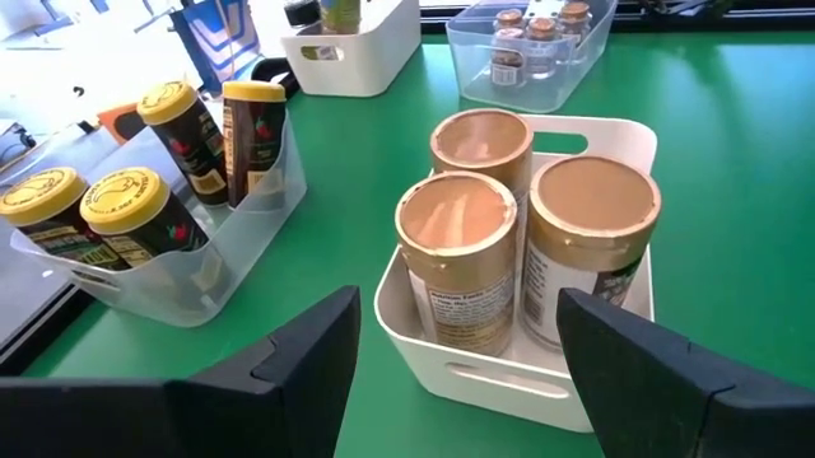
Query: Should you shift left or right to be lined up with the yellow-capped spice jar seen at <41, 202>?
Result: left
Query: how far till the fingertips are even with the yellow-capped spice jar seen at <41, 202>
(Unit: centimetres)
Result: 15.6 cm
